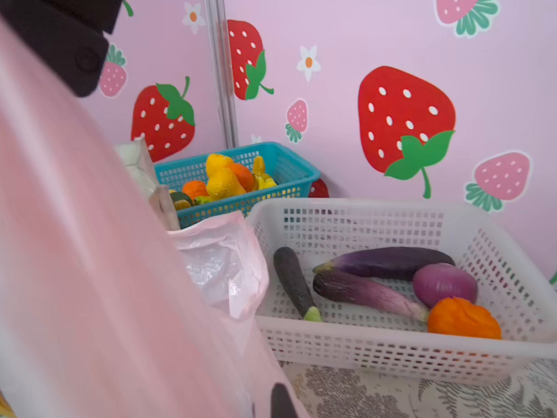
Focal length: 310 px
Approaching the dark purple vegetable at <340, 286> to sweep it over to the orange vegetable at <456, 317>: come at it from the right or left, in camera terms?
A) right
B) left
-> B
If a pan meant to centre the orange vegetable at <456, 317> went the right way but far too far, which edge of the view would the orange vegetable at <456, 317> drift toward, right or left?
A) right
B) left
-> B
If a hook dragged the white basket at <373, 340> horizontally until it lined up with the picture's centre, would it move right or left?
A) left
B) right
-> A
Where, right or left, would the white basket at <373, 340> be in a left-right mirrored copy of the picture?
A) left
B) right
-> A
